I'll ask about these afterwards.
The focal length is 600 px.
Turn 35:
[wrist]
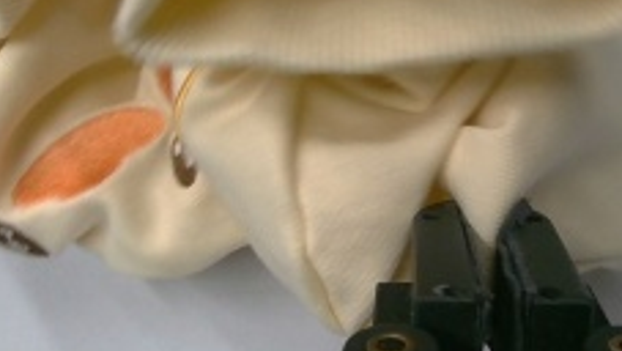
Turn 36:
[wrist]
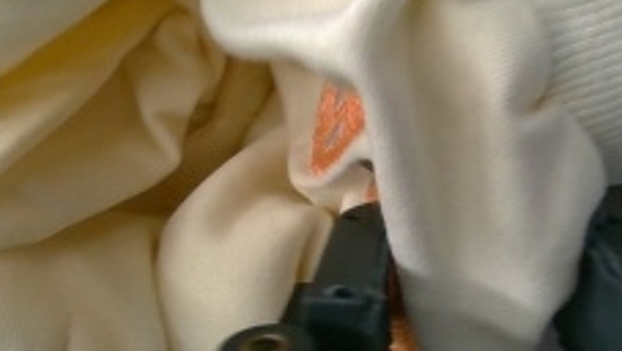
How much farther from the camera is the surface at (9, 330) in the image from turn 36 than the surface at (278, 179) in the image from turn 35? 2.2cm
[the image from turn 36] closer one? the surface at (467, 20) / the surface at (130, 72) the surface at (467, 20)
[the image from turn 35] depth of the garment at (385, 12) 8.7cm
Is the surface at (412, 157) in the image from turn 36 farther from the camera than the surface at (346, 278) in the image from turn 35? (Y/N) N
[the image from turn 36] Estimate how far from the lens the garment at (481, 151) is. 8.0cm
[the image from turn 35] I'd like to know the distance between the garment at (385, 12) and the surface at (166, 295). 13.1cm
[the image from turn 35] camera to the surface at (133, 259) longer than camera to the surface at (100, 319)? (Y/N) N
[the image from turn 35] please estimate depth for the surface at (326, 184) 9.8cm
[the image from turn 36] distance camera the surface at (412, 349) 8.9cm
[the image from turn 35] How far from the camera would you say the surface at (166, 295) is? 19.0cm
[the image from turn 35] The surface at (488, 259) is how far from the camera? 9.2cm
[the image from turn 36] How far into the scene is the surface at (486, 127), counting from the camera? 7.9cm
